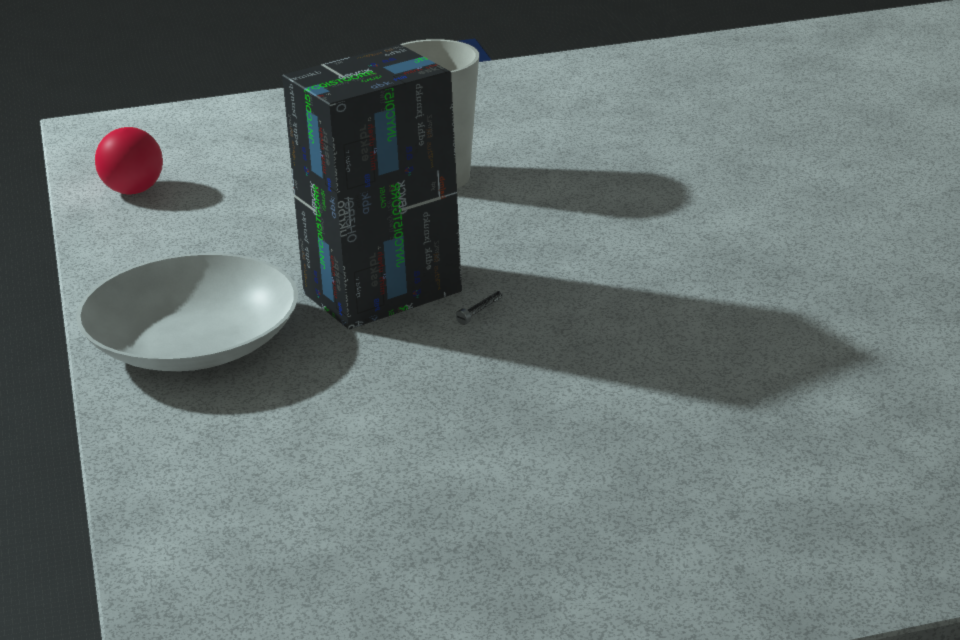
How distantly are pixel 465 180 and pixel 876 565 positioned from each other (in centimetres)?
59.5

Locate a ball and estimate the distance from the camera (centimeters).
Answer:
[128,160], 148.6 centimeters

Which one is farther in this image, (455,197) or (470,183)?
(470,183)

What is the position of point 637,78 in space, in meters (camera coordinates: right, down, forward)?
(0.150, -0.230, 1.709)

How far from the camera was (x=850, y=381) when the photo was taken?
3.979 ft

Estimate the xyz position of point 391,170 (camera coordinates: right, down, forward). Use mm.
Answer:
(-63, -106, 1266)

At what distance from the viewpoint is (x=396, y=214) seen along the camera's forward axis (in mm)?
1284

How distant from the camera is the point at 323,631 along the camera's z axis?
3.287ft

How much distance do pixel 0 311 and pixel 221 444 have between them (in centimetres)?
179.4

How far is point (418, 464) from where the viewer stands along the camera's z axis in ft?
3.756

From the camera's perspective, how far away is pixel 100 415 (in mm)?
1212

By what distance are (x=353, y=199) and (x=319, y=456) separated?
20.0cm

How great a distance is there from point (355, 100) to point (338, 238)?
0.103 m

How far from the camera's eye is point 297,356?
50.05 inches

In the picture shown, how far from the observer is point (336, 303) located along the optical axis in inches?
51.40

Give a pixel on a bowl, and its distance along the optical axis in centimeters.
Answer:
[187,310], 132.9 centimeters

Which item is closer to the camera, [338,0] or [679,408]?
[679,408]

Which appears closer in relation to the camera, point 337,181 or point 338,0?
point 337,181

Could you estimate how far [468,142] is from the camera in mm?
1495
